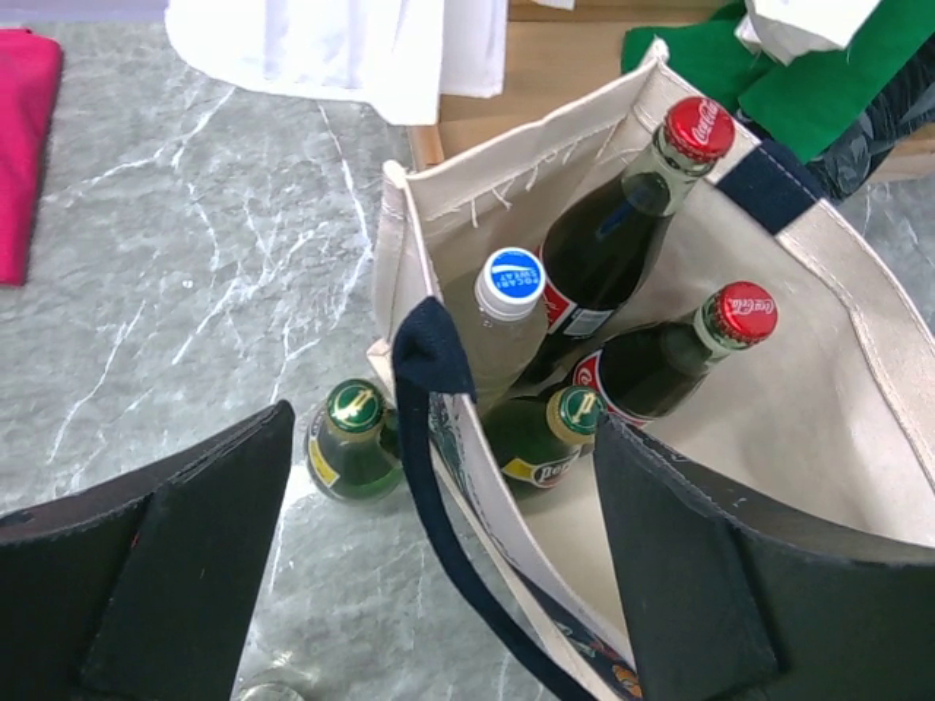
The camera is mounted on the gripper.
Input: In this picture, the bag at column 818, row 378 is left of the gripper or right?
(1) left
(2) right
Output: (2) right
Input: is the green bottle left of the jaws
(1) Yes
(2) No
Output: (2) No
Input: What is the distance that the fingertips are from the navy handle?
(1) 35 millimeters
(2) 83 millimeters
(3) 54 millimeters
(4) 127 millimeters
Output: (3) 54 millimeters
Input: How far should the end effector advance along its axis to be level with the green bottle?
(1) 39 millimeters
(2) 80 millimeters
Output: (2) 80 millimeters
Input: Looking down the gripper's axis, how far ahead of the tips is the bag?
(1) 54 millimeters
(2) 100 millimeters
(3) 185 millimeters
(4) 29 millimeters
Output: (2) 100 millimeters
